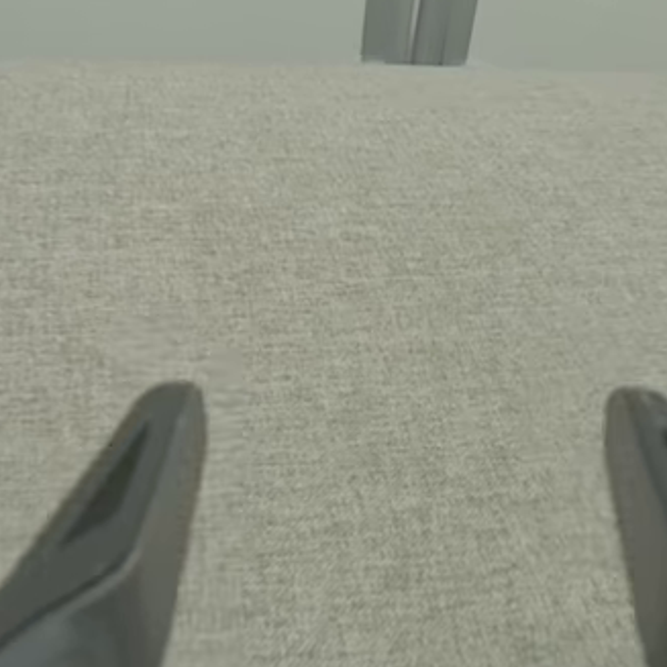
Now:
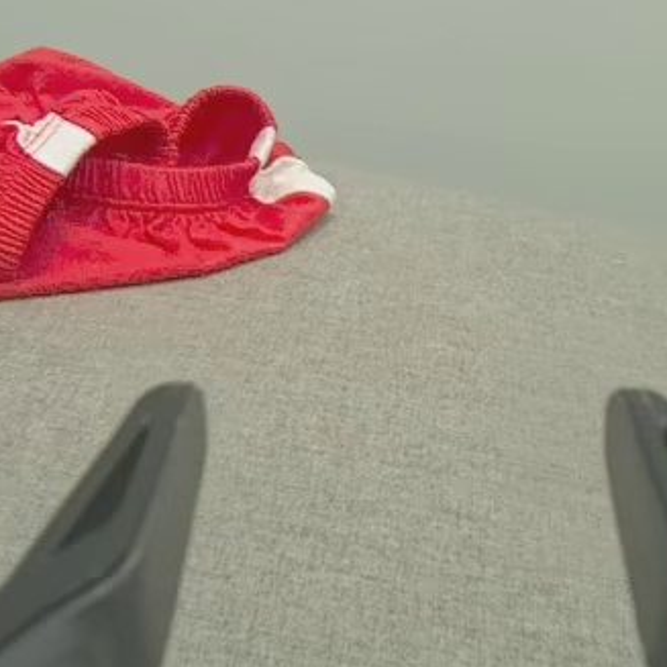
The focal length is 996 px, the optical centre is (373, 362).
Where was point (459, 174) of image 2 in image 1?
[41, 23]
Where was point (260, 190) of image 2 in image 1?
out of view
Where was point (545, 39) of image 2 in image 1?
out of view
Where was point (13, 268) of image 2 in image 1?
out of view
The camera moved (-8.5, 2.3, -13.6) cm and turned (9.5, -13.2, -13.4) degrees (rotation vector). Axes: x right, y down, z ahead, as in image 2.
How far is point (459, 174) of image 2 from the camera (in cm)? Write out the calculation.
Same point in image 1: (41, 23)
Lens distortion: small
With the camera's turn undone = (41, 23) rotated by (-9.5, 13.2, 13.4) degrees = (350, 172)
Disparity in x = 350 - 459 = -109 px
Pixels from centre = 350 - 373 = -23 px
Depth = (focal length * move right - pixels from centre * move ahead) / disparity = (996 * (-8.5) - (-23) * (-13.6)) / (-109) = (-8466 - 312.8) / (-109) = -8778.8 / (-109) = 80.5 cm
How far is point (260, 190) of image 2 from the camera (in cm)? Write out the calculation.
Same point in image 1: out of view, so can't triangulate
Depth ≈ 41.6 cm
